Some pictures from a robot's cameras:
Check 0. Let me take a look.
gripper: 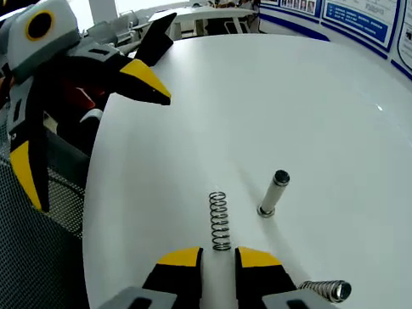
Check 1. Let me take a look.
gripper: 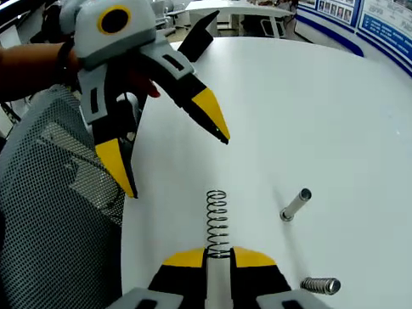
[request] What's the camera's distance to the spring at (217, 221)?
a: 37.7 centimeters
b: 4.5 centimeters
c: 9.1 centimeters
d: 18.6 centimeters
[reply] d
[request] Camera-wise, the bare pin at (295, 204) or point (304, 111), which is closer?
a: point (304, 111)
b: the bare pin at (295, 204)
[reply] b
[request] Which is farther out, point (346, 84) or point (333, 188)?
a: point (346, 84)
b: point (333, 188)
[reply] a
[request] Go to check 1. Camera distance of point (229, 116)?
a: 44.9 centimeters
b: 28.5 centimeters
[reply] b
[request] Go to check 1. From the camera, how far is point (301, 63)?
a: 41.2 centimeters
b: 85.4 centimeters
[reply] a
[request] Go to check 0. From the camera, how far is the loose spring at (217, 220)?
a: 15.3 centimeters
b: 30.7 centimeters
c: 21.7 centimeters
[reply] a
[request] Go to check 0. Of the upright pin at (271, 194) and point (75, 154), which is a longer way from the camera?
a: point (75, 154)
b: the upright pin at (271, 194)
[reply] a
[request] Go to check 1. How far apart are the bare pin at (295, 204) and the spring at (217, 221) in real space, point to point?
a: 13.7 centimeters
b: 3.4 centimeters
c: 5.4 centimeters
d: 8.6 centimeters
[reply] d
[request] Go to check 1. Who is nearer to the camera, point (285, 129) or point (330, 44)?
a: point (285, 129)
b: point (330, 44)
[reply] a
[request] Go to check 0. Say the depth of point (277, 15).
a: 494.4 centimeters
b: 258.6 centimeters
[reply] b
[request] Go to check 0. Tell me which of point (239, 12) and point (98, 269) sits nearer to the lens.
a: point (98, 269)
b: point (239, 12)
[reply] a
